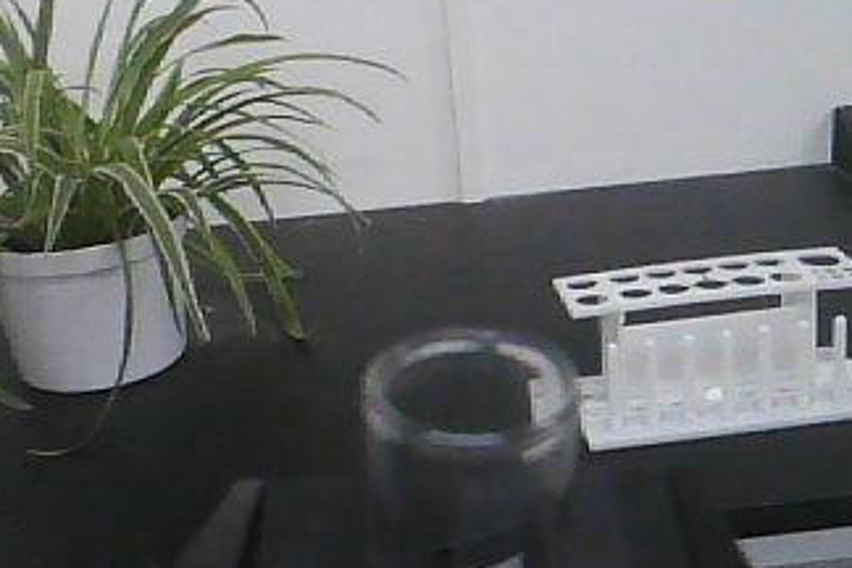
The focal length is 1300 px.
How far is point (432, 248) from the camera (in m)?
1.365
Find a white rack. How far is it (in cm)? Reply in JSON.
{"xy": [737, 372], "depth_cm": 97.0}
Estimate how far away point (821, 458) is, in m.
0.887
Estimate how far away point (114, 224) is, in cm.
104.4
